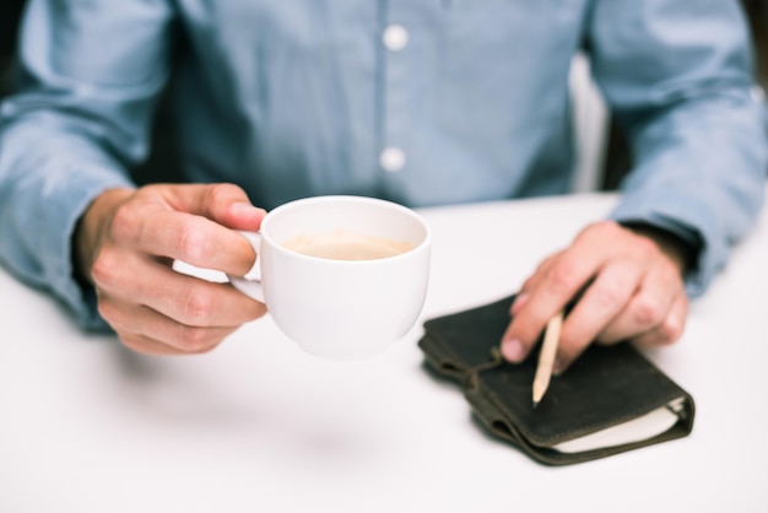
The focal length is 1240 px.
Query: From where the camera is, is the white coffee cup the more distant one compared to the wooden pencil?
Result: No.
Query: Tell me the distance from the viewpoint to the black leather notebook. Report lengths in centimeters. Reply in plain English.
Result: The black leather notebook lies at roughly 71.7 centimeters from the camera.
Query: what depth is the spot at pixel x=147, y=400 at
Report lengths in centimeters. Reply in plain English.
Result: Relative to the camera, the spot at pixel x=147, y=400 sits at a depth of 72.8 centimeters.
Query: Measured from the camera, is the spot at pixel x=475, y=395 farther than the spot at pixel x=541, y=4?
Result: No.
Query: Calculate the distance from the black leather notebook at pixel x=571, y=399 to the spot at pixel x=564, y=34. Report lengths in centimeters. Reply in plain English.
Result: Measured point to point, the black leather notebook at pixel x=571, y=399 and the spot at pixel x=564, y=34 are 44.6 centimeters apart.
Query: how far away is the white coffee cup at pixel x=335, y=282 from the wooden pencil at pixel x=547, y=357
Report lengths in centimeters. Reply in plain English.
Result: A string stretched from the wooden pencil at pixel x=547, y=357 to the white coffee cup at pixel x=335, y=282 would measure 17.8 centimeters.
